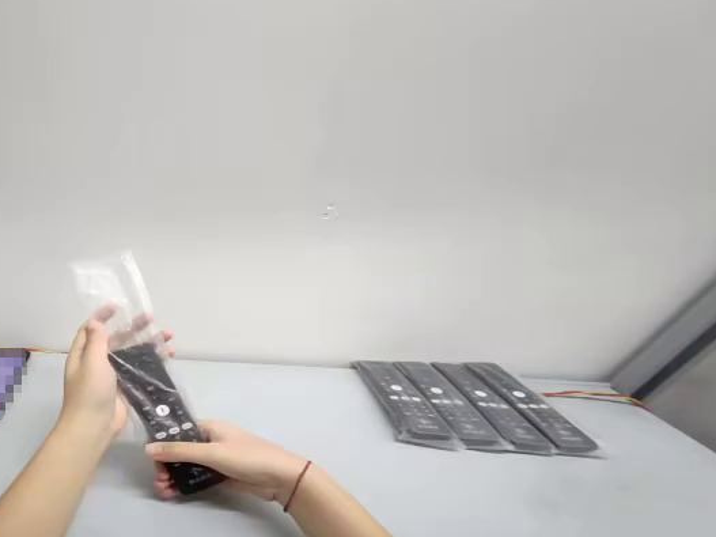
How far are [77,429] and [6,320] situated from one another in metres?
0.349

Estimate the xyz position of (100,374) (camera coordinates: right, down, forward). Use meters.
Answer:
(-0.180, 0.105, 0.280)

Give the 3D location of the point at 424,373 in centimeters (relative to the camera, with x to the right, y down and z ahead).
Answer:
(7.9, 17.7, 63.5)

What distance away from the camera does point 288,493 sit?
31.1 centimetres

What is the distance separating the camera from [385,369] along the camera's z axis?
2.037ft

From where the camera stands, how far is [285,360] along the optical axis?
61.6 centimetres

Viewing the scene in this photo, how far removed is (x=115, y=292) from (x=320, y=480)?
248mm

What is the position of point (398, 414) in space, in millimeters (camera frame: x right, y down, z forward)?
(43, 210, 523)

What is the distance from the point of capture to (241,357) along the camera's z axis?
1.946 ft

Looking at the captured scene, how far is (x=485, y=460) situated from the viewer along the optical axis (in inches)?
20.63

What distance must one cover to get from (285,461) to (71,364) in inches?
7.60

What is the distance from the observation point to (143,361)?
320 mm

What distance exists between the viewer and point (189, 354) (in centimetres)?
56.2

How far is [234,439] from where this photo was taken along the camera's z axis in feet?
1.089

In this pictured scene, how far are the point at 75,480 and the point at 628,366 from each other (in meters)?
0.739

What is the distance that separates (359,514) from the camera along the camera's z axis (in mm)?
310
